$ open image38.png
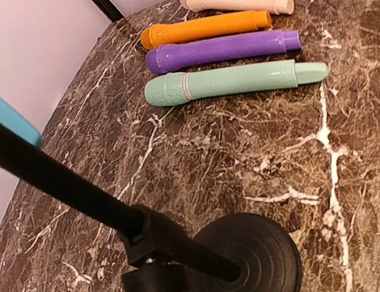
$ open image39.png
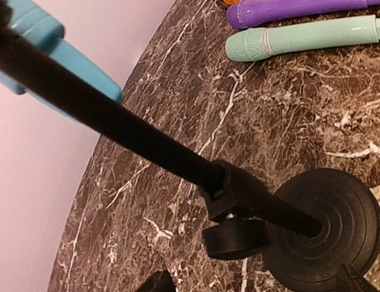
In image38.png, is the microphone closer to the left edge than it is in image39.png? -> yes
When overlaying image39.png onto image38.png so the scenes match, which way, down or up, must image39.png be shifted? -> down
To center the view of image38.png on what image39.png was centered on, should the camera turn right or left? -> left
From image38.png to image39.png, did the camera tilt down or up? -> down
